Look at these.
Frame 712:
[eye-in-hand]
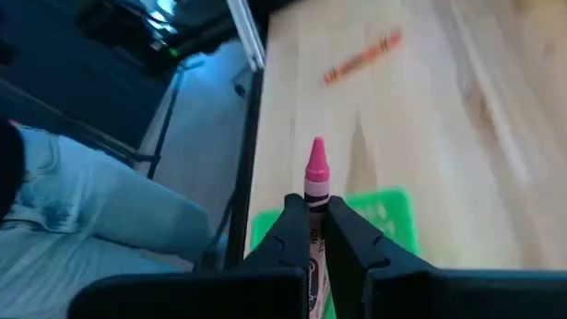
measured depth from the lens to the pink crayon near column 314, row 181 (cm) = 9
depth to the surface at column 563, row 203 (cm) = 18
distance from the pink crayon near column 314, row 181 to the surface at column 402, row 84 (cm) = 22
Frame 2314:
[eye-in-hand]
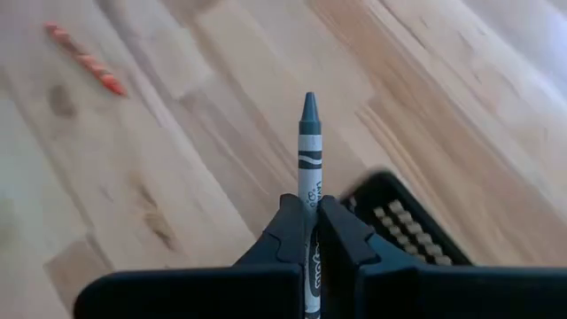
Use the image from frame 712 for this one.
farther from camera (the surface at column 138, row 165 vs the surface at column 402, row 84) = surface at column 138, row 165
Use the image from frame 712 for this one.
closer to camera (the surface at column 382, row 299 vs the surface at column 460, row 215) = surface at column 382, row 299
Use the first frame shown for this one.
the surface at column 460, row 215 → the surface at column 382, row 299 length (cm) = 19
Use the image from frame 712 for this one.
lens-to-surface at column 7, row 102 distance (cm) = 170
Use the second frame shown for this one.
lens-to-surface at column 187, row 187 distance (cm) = 20
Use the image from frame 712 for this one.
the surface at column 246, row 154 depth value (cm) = 35
